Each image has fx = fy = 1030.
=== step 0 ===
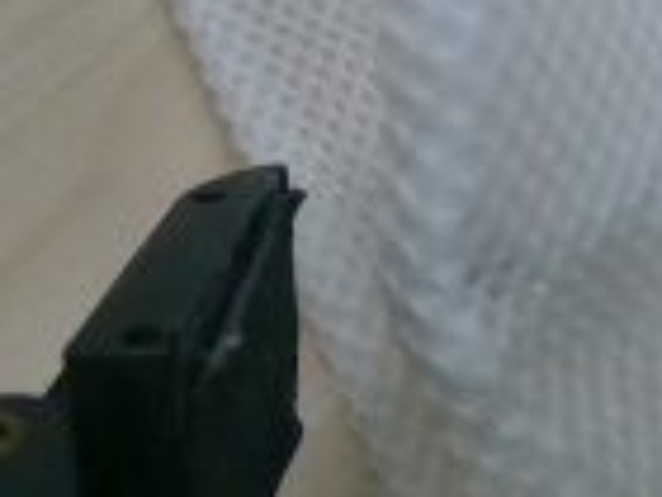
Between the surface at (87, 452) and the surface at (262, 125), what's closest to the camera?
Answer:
The surface at (87, 452).
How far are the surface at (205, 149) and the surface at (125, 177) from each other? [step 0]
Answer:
0.5 inches
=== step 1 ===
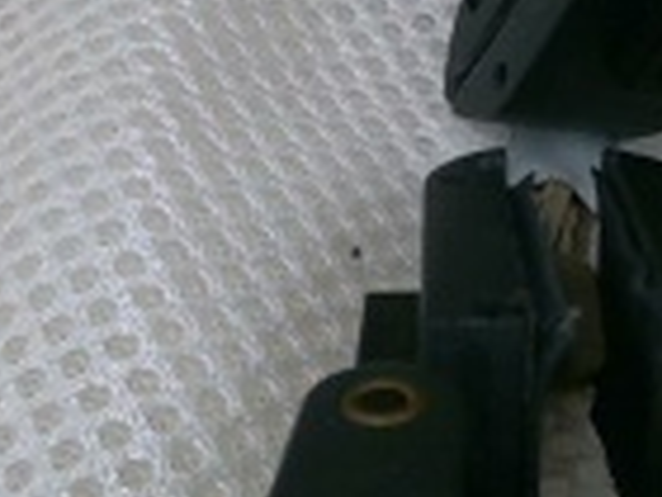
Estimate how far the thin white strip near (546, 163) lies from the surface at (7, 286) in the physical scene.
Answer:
That's roughly 2.2 inches.
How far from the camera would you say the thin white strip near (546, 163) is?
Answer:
It's about 3.8 inches away.
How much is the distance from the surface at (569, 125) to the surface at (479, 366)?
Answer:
1.1 inches or so.
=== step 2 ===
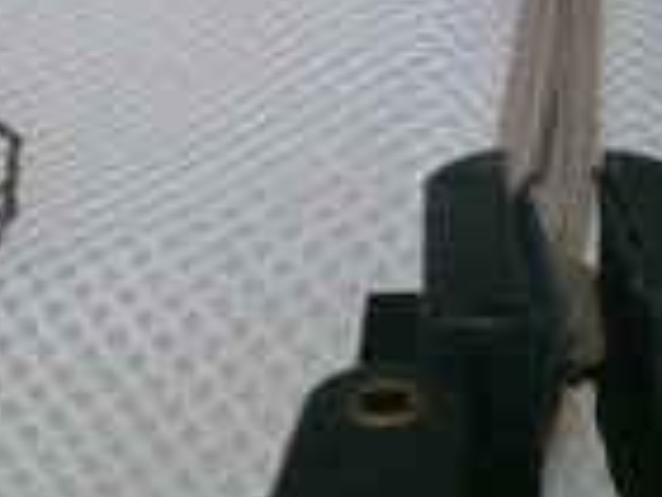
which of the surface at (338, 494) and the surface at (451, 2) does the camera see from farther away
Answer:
The surface at (451, 2) is further.
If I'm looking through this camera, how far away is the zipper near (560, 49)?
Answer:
About 7.2 inches.
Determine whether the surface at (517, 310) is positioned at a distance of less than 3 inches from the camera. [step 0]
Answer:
No
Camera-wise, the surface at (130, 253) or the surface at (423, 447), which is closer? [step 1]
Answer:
The surface at (423, 447).
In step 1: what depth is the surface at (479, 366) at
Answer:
It's 3.0 inches away.
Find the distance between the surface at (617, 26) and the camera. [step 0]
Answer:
About 5.7 inches from the camera.
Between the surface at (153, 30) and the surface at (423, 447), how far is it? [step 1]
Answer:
Roughly 2.7 inches.
